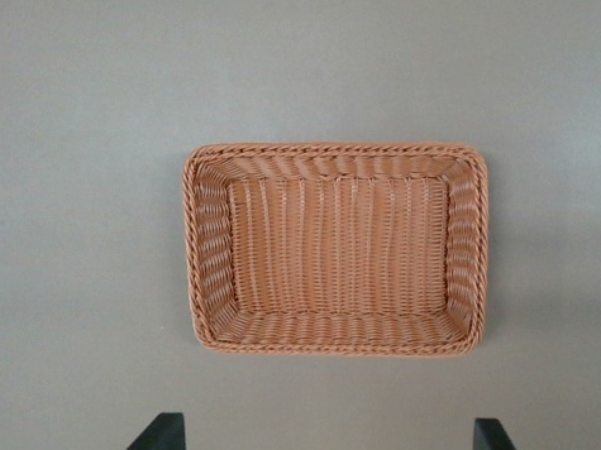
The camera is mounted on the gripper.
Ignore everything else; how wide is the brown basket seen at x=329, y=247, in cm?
The brown basket seen at x=329, y=247 measures 24.3 centimeters across.
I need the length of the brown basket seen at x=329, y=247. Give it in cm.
The estimated length of the brown basket seen at x=329, y=247 is 34.4 centimeters.
